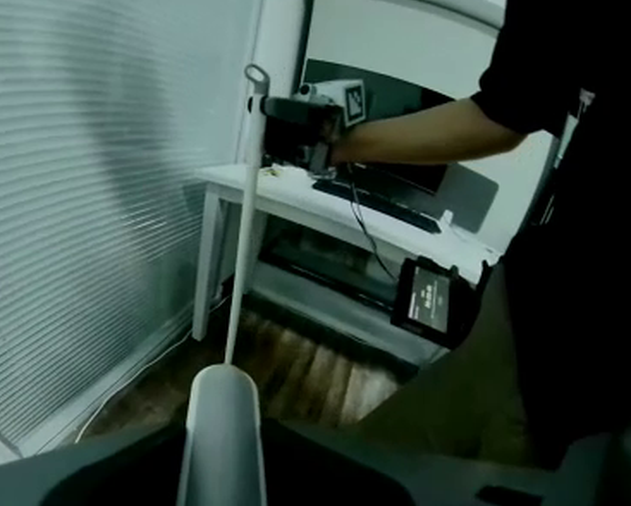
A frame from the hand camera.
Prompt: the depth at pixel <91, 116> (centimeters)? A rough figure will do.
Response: Approx. 38 centimeters.

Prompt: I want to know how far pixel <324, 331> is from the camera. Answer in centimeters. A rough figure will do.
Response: Approx. 145 centimeters.

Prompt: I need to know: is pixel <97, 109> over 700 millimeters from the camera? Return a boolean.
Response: False

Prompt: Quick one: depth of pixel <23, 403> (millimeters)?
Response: Approx. 303 millimeters.

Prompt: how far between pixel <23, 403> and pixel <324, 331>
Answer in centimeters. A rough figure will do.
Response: Approx. 139 centimeters.

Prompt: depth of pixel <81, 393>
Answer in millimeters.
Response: Approx. 513 millimeters.

